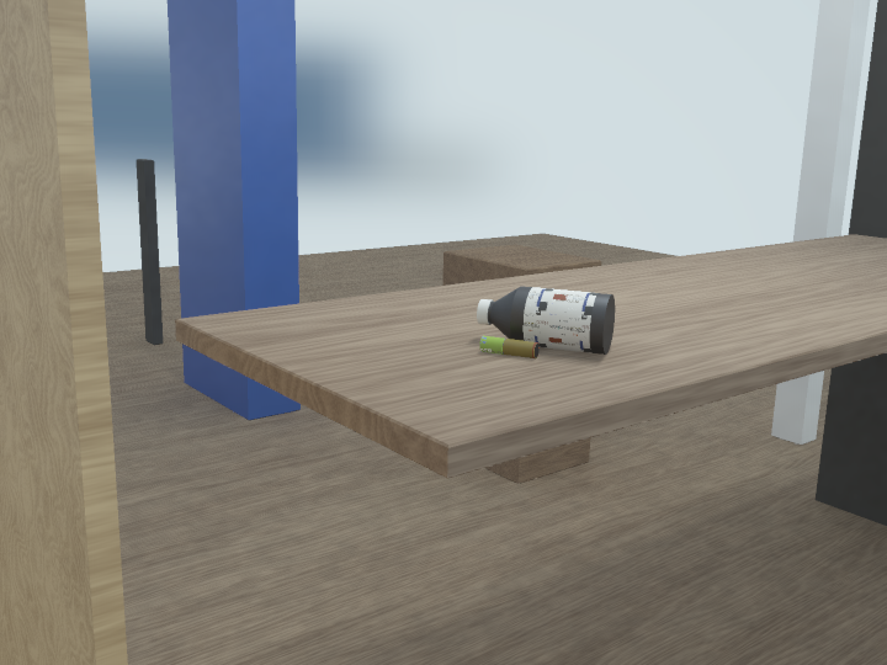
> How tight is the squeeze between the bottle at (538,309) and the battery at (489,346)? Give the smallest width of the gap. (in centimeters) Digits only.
1.6
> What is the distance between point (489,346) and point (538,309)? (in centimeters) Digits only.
7.0
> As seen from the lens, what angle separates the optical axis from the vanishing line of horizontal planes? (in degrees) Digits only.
14
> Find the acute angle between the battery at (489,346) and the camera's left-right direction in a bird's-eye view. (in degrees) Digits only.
24
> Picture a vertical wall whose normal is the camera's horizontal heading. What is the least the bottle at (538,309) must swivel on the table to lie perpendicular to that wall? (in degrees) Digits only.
70
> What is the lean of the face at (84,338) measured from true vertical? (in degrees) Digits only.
0
